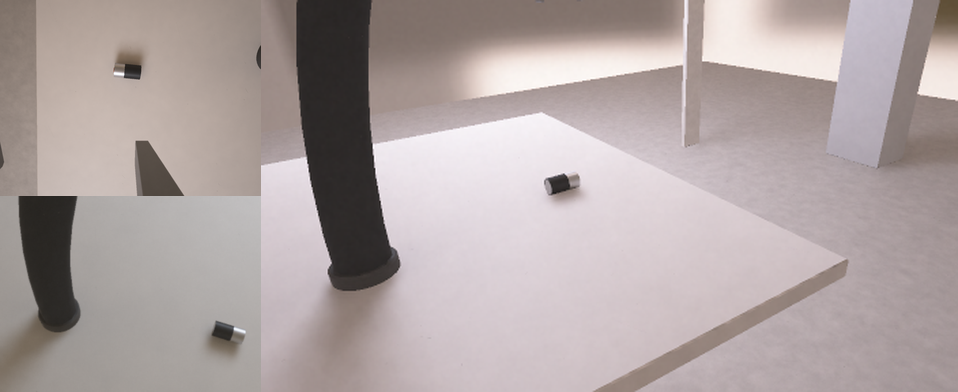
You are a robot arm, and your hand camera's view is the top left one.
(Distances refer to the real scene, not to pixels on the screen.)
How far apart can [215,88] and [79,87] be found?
1.114ft

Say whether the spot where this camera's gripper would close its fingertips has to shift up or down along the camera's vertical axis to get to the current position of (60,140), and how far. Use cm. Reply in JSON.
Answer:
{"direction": "down", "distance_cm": 8.1}

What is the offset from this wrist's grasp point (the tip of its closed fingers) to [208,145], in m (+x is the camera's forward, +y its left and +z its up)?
(0.379, -0.252, -0.101)

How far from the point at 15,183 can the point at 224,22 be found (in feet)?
5.548

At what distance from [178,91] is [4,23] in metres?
1.186

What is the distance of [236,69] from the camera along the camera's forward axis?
425mm

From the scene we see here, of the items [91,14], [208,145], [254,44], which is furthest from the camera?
[208,145]

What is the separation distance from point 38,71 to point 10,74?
935 millimetres

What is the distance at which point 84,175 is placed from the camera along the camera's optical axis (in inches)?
19.03

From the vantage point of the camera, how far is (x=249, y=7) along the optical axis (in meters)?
0.391

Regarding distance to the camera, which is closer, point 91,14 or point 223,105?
point 91,14

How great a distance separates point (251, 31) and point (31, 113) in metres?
1.299

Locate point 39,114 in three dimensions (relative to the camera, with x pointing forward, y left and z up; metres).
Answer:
(0.434, 0.232, -0.043)

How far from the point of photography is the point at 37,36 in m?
0.388

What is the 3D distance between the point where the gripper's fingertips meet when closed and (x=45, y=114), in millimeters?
384

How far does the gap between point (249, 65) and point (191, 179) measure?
1.142ft

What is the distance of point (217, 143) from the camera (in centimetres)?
47.5

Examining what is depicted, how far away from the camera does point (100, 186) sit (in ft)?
1.621

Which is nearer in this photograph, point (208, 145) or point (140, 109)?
point (140, 109)

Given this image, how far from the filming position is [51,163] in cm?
47.0

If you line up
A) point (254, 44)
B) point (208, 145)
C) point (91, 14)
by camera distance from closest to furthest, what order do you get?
point (91, 14)
point (254, 44)
point (208, 145)

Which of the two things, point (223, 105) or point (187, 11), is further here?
point (223, 105)

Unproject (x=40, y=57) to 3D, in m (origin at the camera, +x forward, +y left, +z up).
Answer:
(0.400, 0.210, 0.095)

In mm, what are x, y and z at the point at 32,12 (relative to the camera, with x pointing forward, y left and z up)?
(1053, 599, 522)

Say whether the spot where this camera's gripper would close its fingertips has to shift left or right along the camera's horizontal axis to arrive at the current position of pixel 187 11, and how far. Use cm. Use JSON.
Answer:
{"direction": "right", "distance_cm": 16.3}

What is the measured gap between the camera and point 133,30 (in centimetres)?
39.3

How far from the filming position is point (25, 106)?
1196 mm
